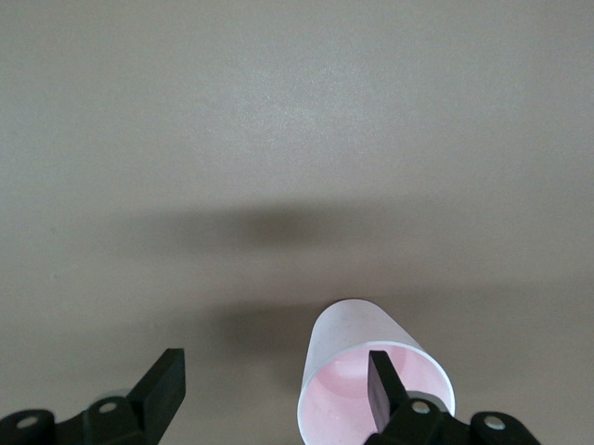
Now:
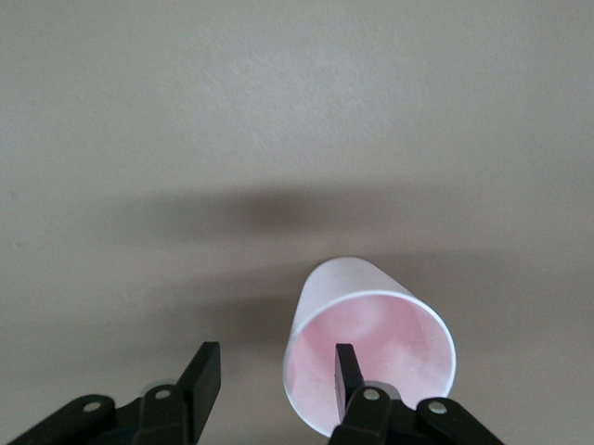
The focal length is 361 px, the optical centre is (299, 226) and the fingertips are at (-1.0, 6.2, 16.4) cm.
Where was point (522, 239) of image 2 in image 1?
[521, 267]
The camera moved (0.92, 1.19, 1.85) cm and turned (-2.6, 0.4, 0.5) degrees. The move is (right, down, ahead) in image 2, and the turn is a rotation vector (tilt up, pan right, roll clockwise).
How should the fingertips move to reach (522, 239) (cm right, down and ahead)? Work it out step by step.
Match in image 1: (521, 267)
Lens distortion: small
Without the rotation = (521, 267) rotated by (2.6, -0.4, -0.5) degrees = (517, 248)
Disparity in y = 248 - 239 = 9 px, too small to triangulate
Estimated depth ~ 23.1 cm
Right of the camera = (x - centre x) * depth / focal length = (522 - 299) * 23.1 / 361 = 14.3 cm
Down from the camera = (y - centre y) * depth / focal length = (239 - 226) * 23.1 / 361 = 0.8 cm
Offset = (right, down, depth) - fingertips = (14.3, 0.8, 23.1) - (-1.0, 6.2, 16.4) = (15.3, -5.4, 6.7) cm
If I closed now, would that point be between the fingertips? no
